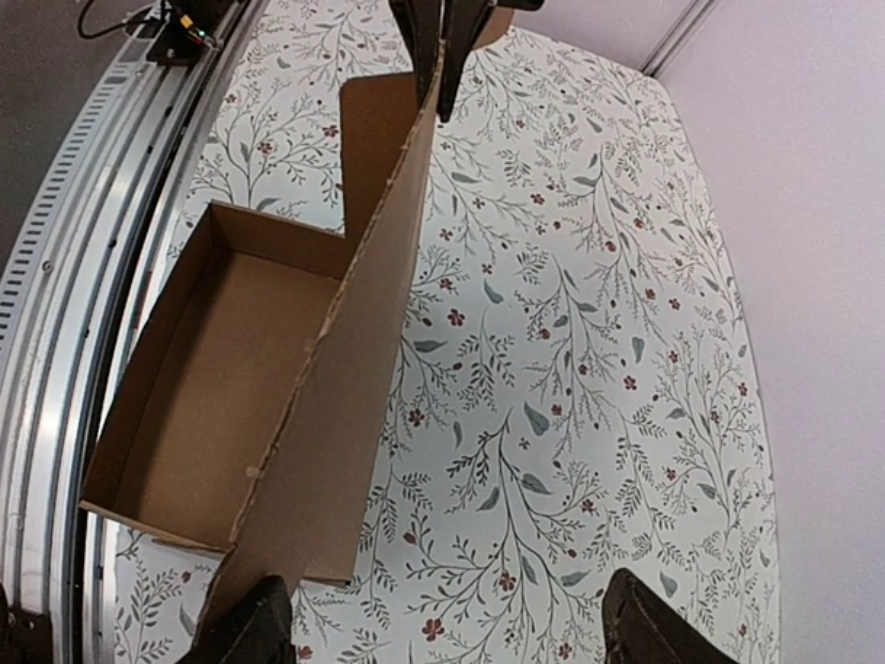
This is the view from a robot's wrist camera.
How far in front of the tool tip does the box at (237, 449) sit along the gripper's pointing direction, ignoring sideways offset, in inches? 8.9 inches
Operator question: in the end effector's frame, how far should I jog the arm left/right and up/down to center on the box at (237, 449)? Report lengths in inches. Left: 6.1 inches and down: 5.3 inches
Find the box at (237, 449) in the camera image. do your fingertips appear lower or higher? Lower
